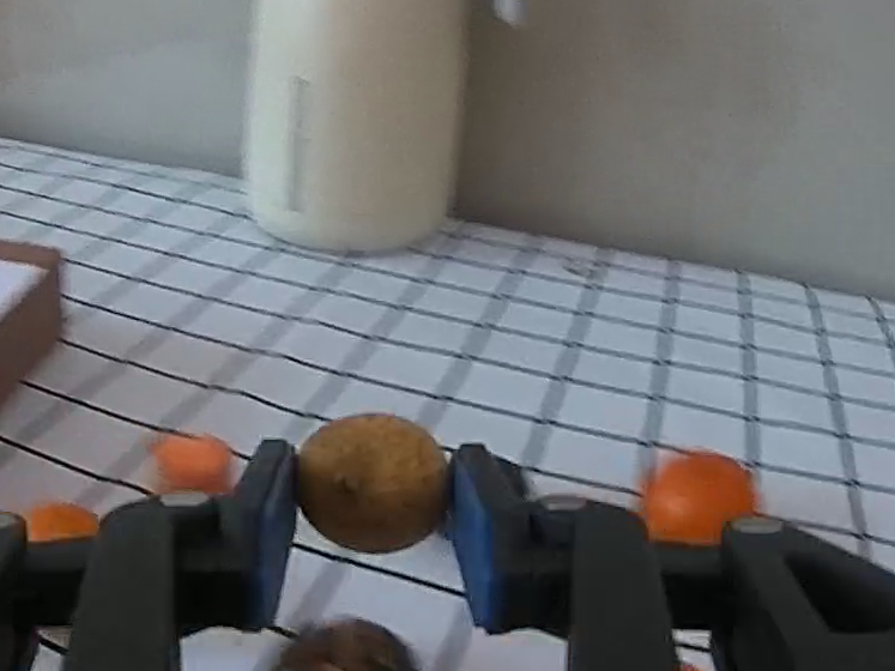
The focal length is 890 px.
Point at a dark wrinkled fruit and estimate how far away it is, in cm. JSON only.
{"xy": [351, 663], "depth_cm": 21.7}
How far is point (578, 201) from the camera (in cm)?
59.7
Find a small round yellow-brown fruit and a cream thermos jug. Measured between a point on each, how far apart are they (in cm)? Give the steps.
Small round yellow-brown fruit: pixel (372, 478), depth ≈ 13.3 cm
Cream thermos jug: pixel (358, 46), depth ≈ 49.4 cm
Difference in the image plane ≈ 15.1 cm
Depth difference = 49.4 − 13.3 = 36.1 cm
Straight-line distance = √(difference in the image plane² + depth difference²) = √(15.1² + 36.1²) = 39.1 cm
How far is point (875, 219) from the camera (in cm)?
52.9
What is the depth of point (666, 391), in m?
0.408
